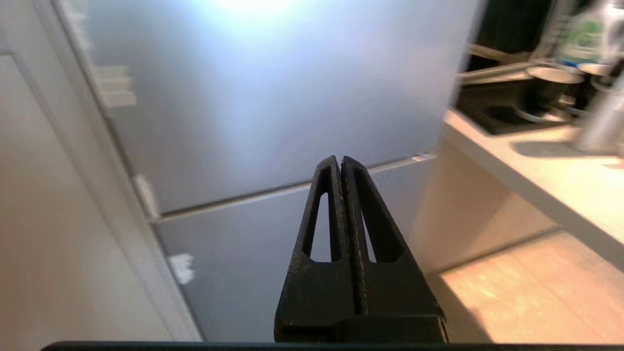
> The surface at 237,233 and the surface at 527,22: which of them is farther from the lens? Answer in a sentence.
Of the pair the surface at 237,233 and the surface at 527,22, the one farther out is the surface at 527,22.
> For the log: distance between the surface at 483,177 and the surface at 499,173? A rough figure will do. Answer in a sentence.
The straight-line distance between the surface at 483,177 and the surface at 499,173 is 416 millimeters.
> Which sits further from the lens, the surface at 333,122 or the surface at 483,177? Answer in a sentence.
Of the surface at 483,177 and the surface at 333,122, the more remote from the camera is the surface at 483,177.
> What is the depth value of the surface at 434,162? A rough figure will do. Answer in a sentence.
Along the camera's viewing axis, the surface at 434,162 is 750 millimeters out.
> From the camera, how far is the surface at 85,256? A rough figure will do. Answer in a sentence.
From the viewpoint of this photo, the surface at 85,256 is 663 millimeters away.
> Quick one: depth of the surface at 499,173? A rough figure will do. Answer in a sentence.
The depth of the surface at 499,173 is 629 millimeters.
